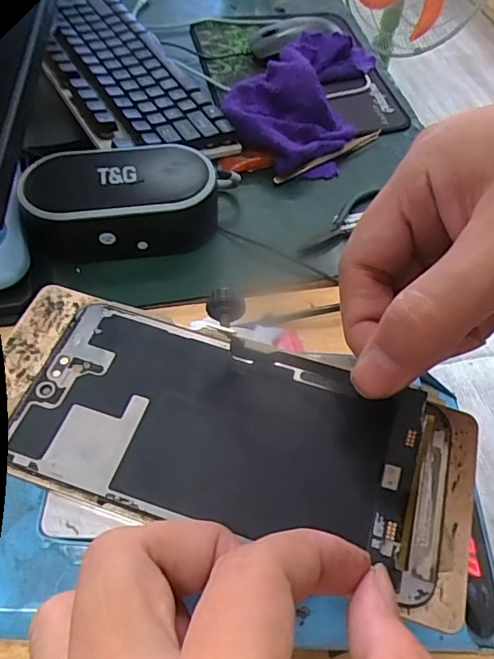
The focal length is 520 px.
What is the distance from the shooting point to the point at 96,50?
51.8cm

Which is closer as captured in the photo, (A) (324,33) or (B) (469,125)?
(B) (469,125)

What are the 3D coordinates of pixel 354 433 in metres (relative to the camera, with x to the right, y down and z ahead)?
(0.041, 0.039, 0.195)

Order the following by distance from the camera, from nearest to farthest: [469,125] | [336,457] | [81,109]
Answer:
[469,125], [336,457], [81,109]

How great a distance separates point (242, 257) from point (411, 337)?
272mm

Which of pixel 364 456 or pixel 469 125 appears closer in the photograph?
pixel 469 125

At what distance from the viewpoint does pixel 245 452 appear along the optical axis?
7.45 inches

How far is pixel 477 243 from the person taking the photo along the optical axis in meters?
0.15

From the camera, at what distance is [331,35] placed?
570 millimetres

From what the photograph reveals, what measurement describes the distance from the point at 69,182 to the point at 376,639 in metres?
0.36

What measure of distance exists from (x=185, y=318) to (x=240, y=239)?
0.09 meters

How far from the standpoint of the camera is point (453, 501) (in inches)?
7.28

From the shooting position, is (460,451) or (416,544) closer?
(416,544)

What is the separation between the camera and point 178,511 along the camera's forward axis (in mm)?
176

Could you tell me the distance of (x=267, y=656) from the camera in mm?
106

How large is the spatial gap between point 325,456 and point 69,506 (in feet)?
0.30

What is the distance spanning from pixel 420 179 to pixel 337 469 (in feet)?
0.34

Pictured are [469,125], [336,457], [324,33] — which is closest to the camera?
[469,125]

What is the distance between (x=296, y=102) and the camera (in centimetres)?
48.2

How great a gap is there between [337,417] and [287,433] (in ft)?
0.07

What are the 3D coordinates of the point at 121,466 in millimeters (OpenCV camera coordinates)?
(-44, 48, 182)

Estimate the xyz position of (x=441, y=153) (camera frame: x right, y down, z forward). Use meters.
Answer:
(0.064, -0.057, 0.169)

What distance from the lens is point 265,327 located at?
1.249 feet
